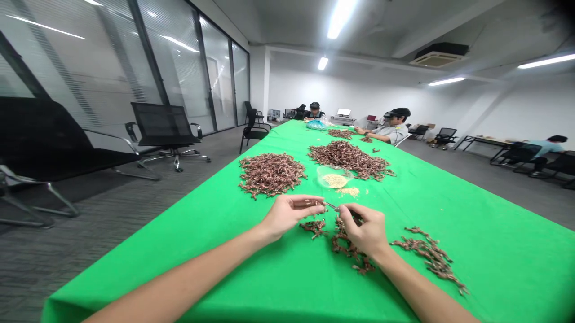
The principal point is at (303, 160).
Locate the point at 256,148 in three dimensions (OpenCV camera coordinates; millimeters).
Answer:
(-298, -105, 903)

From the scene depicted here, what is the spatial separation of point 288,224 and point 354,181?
423mm

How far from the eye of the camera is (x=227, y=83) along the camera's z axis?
607.3cm

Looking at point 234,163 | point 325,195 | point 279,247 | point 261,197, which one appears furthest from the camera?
point 234,163

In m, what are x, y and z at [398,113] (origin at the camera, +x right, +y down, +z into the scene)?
(1.229, -0.810, 1.832)

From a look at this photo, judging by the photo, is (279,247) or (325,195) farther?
(325,195)

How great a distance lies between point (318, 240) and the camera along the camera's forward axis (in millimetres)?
313

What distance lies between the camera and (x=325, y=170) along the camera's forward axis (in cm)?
65.5

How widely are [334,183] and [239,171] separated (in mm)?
370

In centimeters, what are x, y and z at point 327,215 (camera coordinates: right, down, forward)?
(6.6, 19.9, 38.8)

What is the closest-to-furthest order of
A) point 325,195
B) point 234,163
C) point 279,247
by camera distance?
point 279,247 → point 325,195 → point 234,163

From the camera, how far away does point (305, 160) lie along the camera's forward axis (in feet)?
2.48

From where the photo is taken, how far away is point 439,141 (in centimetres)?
667.8

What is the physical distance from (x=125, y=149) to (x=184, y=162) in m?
0.76

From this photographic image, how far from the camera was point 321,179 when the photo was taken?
1.842 feet

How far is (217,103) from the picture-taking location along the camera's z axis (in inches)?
231.13

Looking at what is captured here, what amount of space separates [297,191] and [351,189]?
206 millimetres

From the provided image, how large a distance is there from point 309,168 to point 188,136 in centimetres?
271.5

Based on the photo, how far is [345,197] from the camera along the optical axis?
1.596 feet

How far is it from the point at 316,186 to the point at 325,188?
3.6cm

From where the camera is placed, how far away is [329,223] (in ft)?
1.19

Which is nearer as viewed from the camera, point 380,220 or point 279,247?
point 380,220

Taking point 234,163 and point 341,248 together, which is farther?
point 234,163
